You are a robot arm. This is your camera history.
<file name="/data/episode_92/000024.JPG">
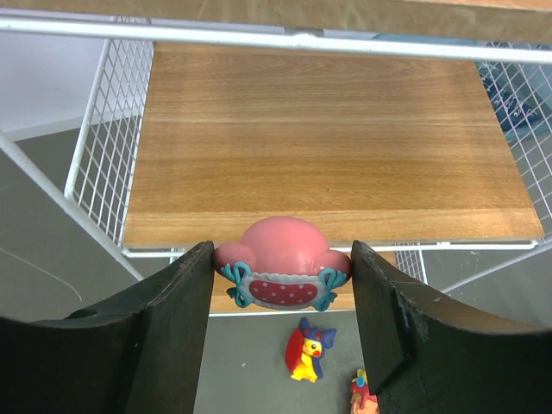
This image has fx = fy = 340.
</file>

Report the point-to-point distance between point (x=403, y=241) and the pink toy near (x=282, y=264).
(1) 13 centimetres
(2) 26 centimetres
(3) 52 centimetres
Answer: (1)
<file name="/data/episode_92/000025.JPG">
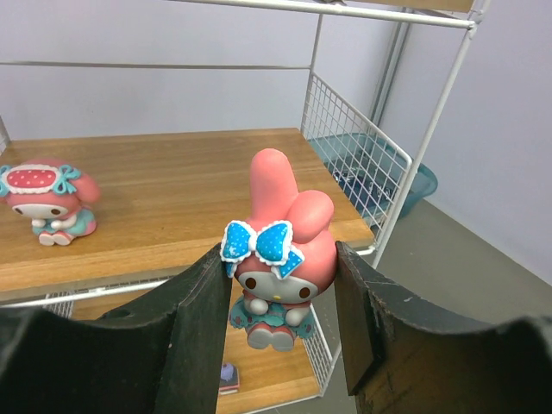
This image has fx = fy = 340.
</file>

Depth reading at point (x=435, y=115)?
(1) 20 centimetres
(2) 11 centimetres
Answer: (1)
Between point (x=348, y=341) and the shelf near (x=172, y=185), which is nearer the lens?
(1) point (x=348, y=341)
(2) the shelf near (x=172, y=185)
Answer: (1)
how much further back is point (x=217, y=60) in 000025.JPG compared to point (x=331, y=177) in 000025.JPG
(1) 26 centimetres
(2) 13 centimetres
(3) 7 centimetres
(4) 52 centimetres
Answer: (1)
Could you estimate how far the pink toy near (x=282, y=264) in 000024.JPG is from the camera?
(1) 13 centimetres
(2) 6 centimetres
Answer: (1)
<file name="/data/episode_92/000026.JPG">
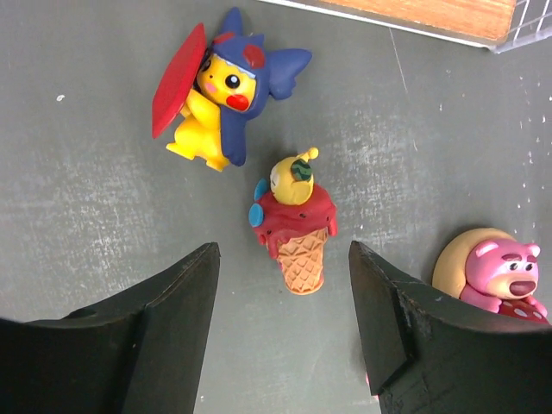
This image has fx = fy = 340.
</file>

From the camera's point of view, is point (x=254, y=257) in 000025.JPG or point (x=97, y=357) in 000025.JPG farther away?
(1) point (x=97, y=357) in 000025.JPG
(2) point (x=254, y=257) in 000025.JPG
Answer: (2)
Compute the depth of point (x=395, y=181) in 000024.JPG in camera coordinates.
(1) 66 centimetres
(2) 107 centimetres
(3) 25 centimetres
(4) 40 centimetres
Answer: (3)
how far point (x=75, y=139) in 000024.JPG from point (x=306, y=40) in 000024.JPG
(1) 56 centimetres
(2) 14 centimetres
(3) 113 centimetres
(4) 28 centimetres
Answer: (1)
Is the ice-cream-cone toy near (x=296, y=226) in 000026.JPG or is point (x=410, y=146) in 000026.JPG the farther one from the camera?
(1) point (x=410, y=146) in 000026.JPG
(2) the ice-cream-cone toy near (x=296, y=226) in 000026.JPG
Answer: (1)
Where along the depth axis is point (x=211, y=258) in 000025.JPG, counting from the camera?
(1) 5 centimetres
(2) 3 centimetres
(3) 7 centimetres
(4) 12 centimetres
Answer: (4)
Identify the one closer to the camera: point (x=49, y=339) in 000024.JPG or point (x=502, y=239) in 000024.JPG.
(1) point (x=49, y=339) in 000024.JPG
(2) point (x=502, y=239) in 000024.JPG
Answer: (1)
